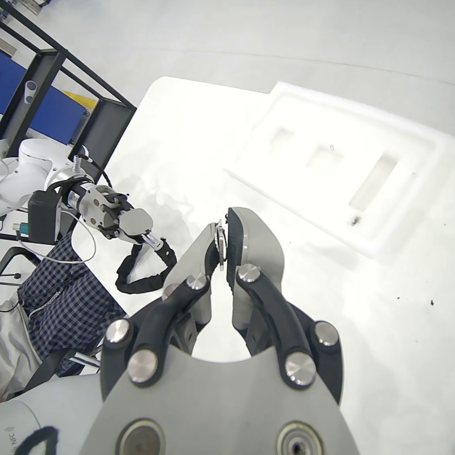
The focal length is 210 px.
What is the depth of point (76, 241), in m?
0.63
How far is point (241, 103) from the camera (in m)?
0.47
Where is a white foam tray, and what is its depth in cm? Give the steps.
Location: (347, 166)
Opposite edges: (265, 110), (413, 199)
Size in the image = sqrt((413 - 265)**2 + (199 - 110)**2) = 173 px
True size ~ 29.0 cm
Distance from the camera = focal length * true size / size in the image = 210 * 29.0 / 173 = 35.2 cm
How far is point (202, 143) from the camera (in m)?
0.50
